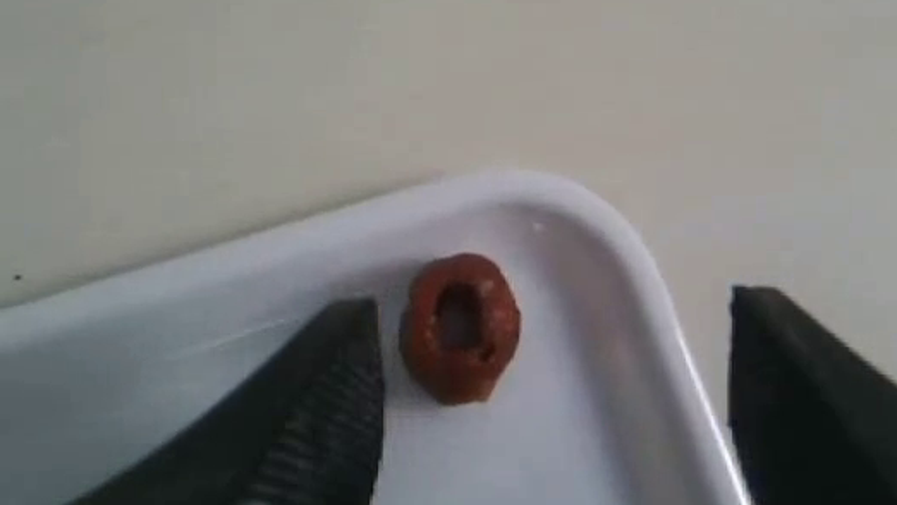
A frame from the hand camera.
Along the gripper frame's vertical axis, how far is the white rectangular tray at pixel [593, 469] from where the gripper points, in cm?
You'd move 5 cm down.
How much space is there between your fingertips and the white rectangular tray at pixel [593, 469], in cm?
I estimate 6 cm.
